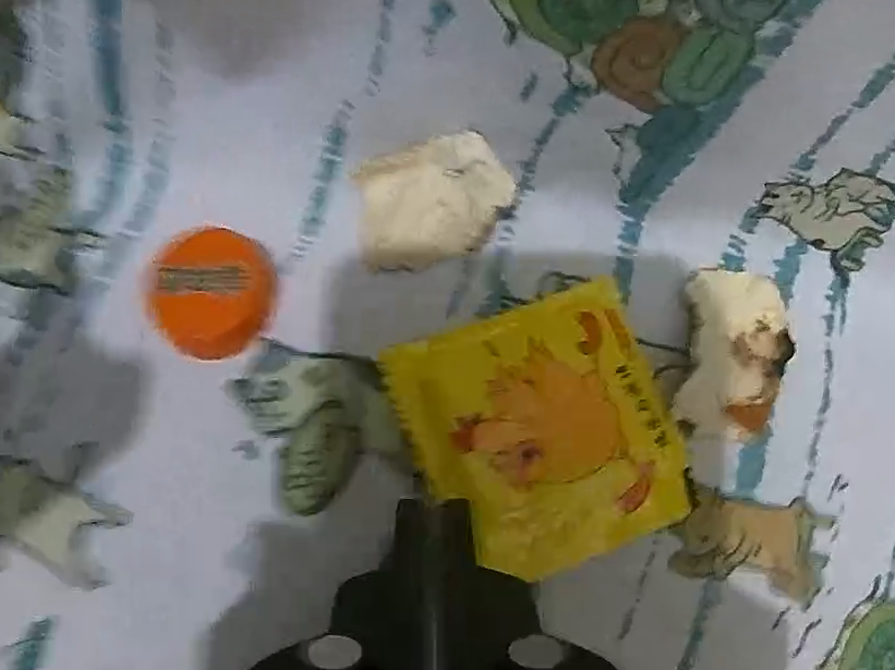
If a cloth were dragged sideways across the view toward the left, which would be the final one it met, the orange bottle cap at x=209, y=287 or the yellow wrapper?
the orange bottle cap
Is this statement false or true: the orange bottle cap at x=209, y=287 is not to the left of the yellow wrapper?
false
